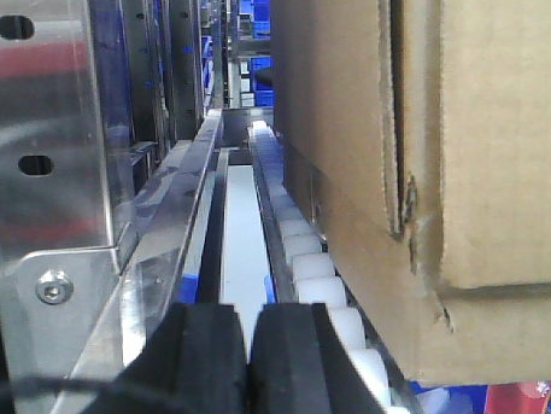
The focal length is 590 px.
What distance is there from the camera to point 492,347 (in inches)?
8.82

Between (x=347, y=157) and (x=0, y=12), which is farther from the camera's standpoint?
(x=347, y=157)

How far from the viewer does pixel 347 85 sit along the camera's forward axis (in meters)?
0.241

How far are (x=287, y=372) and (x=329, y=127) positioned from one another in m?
0.199

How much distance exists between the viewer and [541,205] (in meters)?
0.194

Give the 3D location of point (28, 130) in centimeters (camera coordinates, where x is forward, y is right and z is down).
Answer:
(21.6, -9.1, -2.8)

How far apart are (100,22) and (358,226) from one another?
0.137 meters

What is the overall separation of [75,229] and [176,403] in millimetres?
172

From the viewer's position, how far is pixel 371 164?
225 millimetres

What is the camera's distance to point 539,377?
0.759ft

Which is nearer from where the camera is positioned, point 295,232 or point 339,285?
point 339,285

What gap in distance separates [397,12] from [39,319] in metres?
0.181

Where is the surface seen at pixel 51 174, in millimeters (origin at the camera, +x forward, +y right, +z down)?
(224, -85, -12)

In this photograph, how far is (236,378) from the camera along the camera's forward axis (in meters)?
0.087

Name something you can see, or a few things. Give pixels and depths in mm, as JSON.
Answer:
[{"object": "carton", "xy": [493, 126], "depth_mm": 180}]

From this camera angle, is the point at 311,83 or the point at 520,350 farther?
the point at 311,83

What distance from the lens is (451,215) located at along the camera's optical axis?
0.192 m

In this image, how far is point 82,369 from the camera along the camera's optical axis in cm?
20.1
